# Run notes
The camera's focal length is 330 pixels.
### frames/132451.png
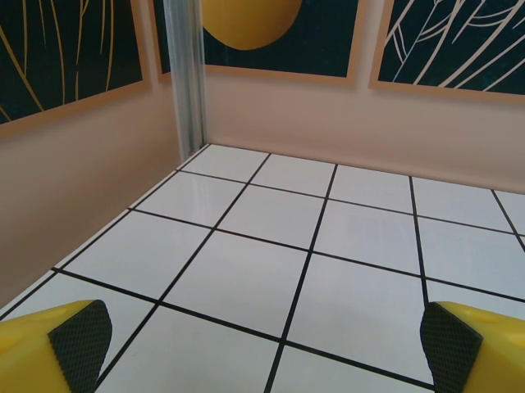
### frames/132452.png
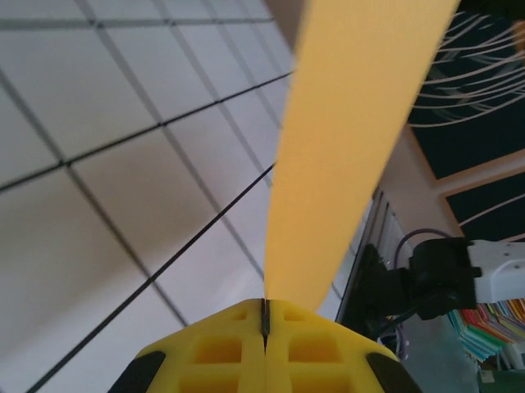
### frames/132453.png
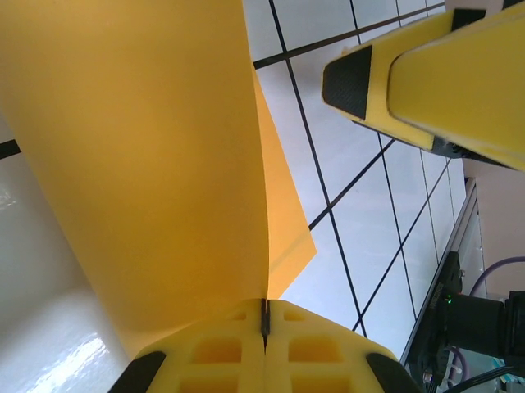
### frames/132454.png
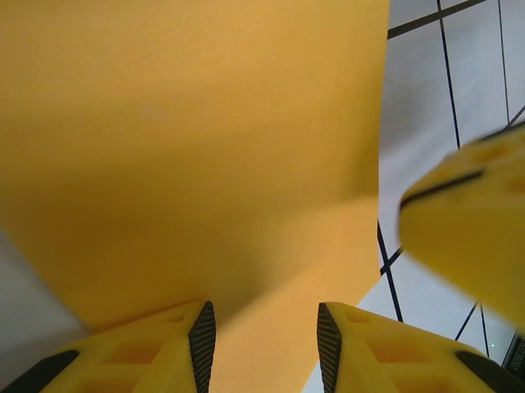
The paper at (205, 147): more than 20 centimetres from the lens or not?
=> no
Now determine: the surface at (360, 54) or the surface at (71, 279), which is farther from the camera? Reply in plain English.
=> Of the surface at (360, 54) and the surface at (71, 279), the one sitting further away is the surface at (360, 54).
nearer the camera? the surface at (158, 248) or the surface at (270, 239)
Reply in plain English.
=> Weighing the surface at (158, 248) against the surface at (270, 239) for camera distance, the nearer is the surface at (158, 248).
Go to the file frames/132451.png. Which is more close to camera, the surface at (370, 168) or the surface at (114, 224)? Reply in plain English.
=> In the depth comparison of the surface at (370, 168) and the surface at (114, 224), the closer one is the surface at (114, 224).
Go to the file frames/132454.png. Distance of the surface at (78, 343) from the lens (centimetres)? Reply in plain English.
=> The range from the camera to the surface at (78, 343) is 6.6 centimetres.
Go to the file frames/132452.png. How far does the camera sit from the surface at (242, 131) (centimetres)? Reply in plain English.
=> The range from the camera to the surface at (242, 131) is 39.4 centimetres.
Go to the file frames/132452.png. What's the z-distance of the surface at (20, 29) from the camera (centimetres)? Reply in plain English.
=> The surface at (20, 29) lies at roughly 22.6 centimetres from the camera.
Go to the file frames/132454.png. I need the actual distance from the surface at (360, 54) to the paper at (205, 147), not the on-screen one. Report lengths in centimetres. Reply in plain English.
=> The distance of the surface at (360, 54) from the paper at (205, 147) is about 8.7 centimetres.
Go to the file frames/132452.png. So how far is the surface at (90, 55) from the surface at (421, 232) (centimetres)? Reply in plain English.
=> The surface at (421, 232) lies at a distance from the surface at (90, 55) of about 72.3 centimetres.
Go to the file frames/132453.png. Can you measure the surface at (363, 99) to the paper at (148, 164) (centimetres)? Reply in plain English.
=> The paper at (148, 164) lies at a distance from the surface at (363, 99) of about 9.0 centimetres.
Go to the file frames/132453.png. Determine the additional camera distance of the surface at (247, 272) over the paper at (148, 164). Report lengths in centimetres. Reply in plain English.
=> The front-to-back separation from the paper at (148, 164) back to the surface at (247, 272) is 3.9 centimetres.
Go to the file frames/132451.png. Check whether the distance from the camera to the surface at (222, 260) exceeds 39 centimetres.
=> no
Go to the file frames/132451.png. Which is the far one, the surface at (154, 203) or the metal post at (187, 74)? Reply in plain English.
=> Of the surface at (154, 203) and the metal post at (187, 74), the more remote from the camera is the metal post at (187, 74).
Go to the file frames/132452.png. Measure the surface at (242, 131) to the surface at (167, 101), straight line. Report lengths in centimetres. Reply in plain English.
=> The distance of the surface at (242, 131) from the surface at (167, 101) is about 10.7 centimetres.
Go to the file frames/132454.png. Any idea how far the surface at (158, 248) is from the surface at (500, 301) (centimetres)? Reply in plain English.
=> As the crow flies, the surface at (158, 248) to the surface at (500, 301) is 8.2 centimetres.
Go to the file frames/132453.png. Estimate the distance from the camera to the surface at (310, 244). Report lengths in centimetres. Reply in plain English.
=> Looking through the camera, the surface at (310, 244) is about 20.3 centimetres away.
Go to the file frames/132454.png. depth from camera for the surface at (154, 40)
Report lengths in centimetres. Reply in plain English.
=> From the lens, the surface at (154, 40) is about 8.1 centimetres away.
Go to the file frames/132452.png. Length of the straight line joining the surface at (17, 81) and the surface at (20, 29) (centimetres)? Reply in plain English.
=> Straight-line distance, the surface at (17, 81) to the surface at (20, 29): 4.5 centimetres.
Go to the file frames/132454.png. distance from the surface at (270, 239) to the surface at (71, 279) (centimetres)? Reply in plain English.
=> The actual distance between the surface at (270, 239) and the surface at (71, 279) is close to 5.7 centimetres.
